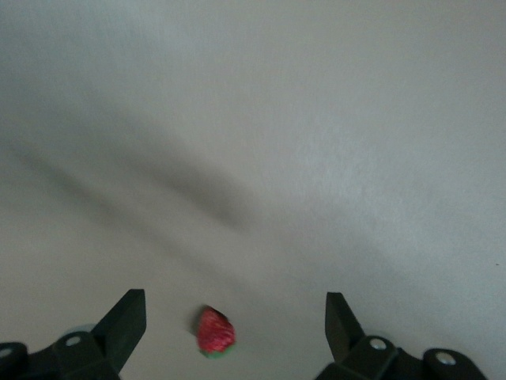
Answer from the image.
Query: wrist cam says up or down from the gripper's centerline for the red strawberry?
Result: Down.
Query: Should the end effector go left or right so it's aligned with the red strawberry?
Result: Left.
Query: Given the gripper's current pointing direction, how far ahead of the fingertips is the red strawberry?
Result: 2.8 inches.
